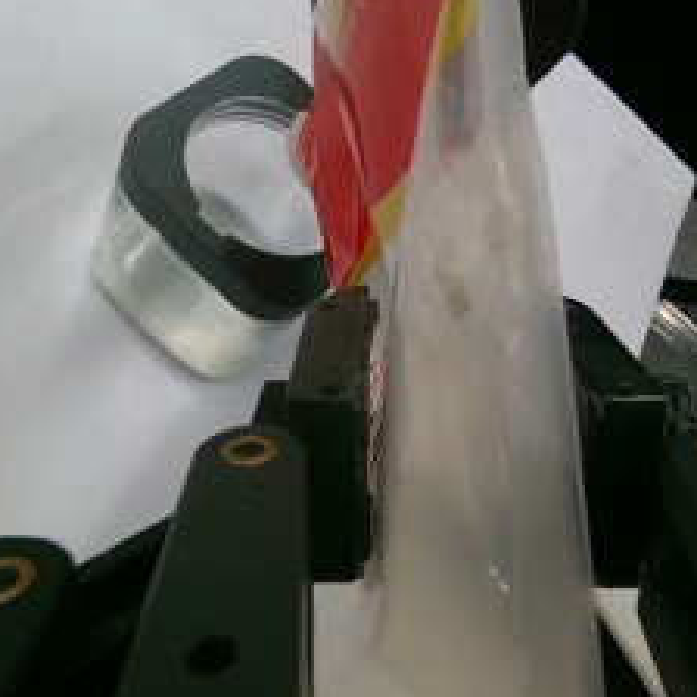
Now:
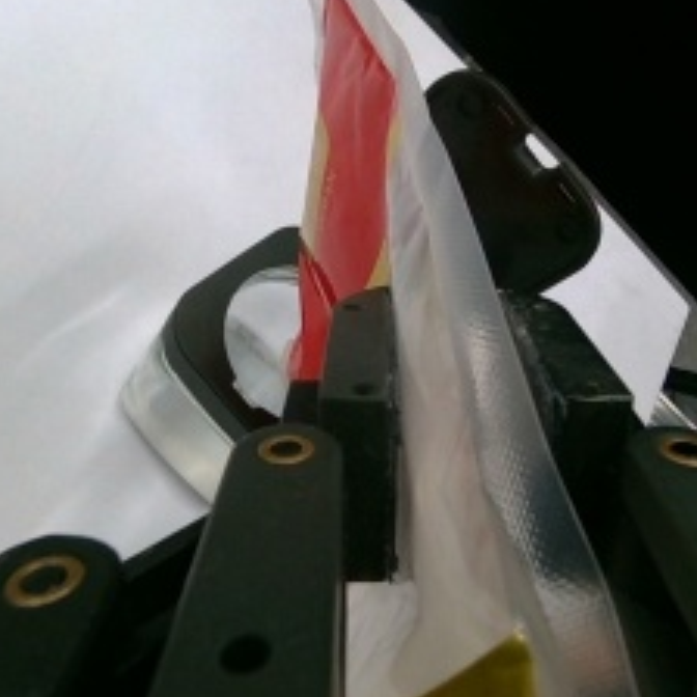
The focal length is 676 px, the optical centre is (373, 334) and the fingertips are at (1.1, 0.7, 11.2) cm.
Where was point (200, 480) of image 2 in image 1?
[187, 347]
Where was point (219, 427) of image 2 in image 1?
[191, 268]
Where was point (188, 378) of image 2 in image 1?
[152, 213]
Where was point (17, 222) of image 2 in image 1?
out of view
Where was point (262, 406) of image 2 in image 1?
[235, 235]
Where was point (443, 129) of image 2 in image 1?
out of view
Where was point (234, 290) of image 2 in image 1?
[192, 122]
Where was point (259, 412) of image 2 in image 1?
[231, 241]
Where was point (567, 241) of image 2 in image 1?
[546, 21]
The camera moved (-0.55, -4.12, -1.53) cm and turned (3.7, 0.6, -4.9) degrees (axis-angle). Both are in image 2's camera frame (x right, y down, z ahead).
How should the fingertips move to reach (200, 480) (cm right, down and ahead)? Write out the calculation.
Match in image 1: (187, 347)
Lens distortion: small
Without the rotation = (187, 347) rotated by (-3.7, -0.6, 4.9) degrees = (177, 374)
Parallax in y = 374 - 480 = -106 px
Pixels from centre = 374 - 334 = 40 px
Depth = (focal length * move down - pixels from centre * move ahead) / parallax = (676 * (-4.12) - 40 * (-1.53)) / (-106) = (-2785.12 - (-61.2)) / (-106) = -2723.92 / (-106) = 25.7 cm
Right of the camera = (x - centre x) * depth / focal length = (200 - 373) * 25.7 / 676 = -6.6 cm
Down from the camera = (y - centre y) * depth / focal length = (480 - 334) * 25.7 / 676 = 5.6 cm
Offset = (right, down, depth) - fingertips = (-6.6, 5.6, 25.7) - (1.1, 0.7, 11.2) = (-7.7, 4.9, 14.5) cm
If I closed now, would that point be between the fingertips? no
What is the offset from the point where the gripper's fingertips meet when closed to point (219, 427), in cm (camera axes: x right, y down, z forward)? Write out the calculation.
Match in image 1: (191, 268)
Lens distortion: small
Without the rotation = (191, 268) rotated by (-3.7, -0.6, 4.9) degrees = (189, 296)
Parallax in y = 296 - 427 = -131 px
Pixels from centre = 296 - 334 = -38 px
Depth = (focal length * move down - pixels from centre * move ahead) / parallax = (676 * (-4.12) - (-38) * (-1.53)) / (-131) = (-2785.12 - 58.14) / (-131) = -2843.26 / (-131) = 21.7 cm
Right of the camera = (x - centre x) * depth / focal length = (219 - 373) * 21.7 / 676 = -4.9 cm
Down from the camera = (y - centre y) * depth / focal length = (427 - 334) * 21.7 / 676 = 3.0 cm
Offset = (right, down, depth) - fingertips = (-4.9, 3.0, 21.7) - (1.1, 0.7, 11.2) = (-6.0, 2.3, 10.5) cm
If I closed now, would that point be between the fingertips? no
